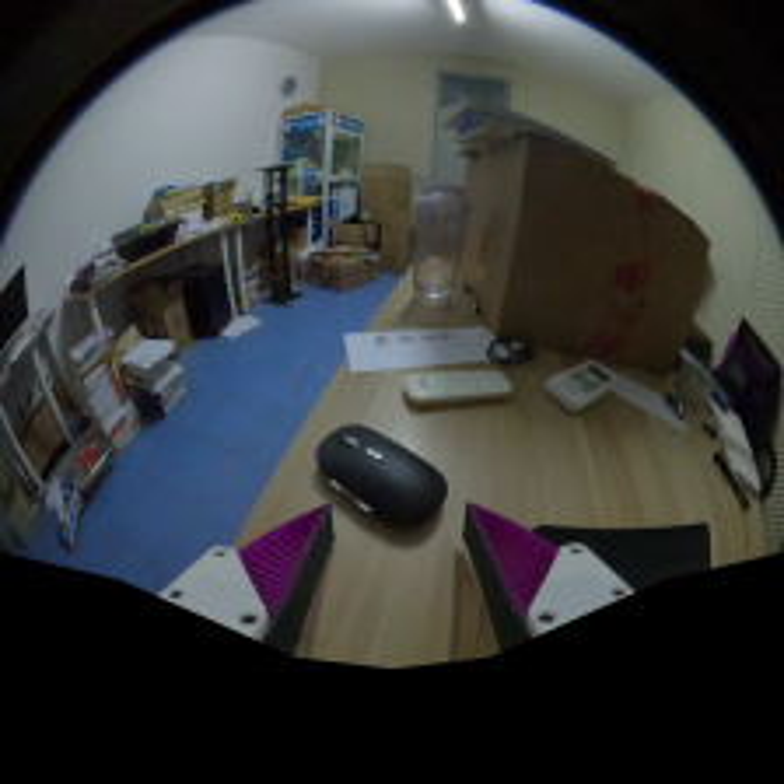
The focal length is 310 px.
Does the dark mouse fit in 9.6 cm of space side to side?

yep

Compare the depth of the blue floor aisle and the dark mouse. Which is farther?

The blue floor aisle is deeper.

